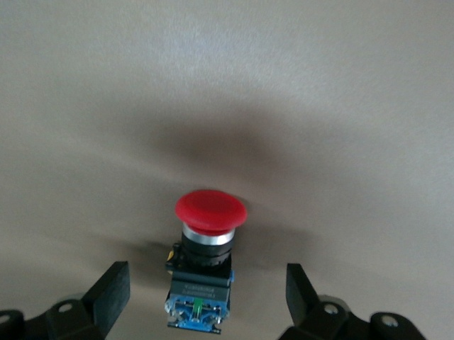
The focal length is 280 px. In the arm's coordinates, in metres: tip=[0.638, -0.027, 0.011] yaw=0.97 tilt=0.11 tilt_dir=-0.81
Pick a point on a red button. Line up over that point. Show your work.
Red button: pixel (210, 212)
Going straight down, the gripper lands at: (210, 270)
Offset right in the picture ≈ 0.001 m
Offset up in the picture ≈ 0.041 m
Picture right, in the arm's axes = (cos(yaw), sin(yaw)) = (cos(0.97), sin(0.97)) = (0.565, 0.825)
Picture up, in the arm's axes = (-sin(yaw), cos(yaw)) = (-0.825, 0.565)
Move = offset right · picture right + offset up · picture up = 0.001 · (0.565, 0.825) + 0.041 · (-0.825, 0.565) = (-0.033, 0.024) m
Goal = tip + move = (0.638, -0.027) + (-0.033, 0.024) = (0.605, -0.003) m
Length of the move = √((-0.033)² + 0.024²) = 0.041 m
Lined up already (within 0.02 m)? 0.041 ≥ 0.02, so no
